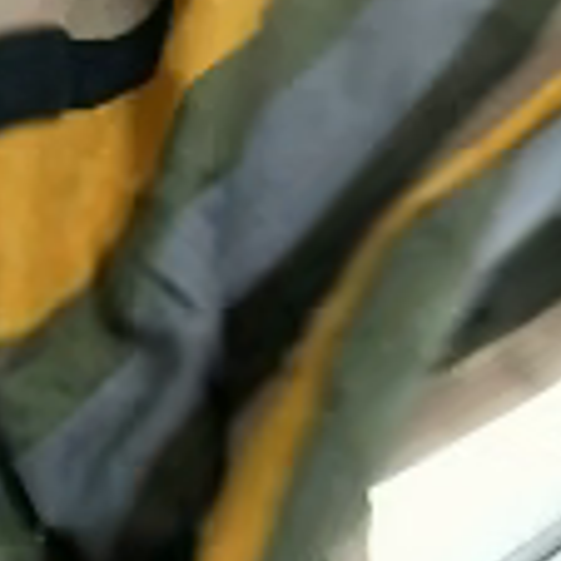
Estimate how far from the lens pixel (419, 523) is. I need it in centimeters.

That's 38.4cm.

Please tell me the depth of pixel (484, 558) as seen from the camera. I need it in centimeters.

Estimated at 40.4cm.

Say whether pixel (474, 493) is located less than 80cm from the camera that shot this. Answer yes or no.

yes

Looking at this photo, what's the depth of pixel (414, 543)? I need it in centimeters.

Close to 38.5cm.

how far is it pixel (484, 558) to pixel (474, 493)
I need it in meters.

Best guess: 0.026m.

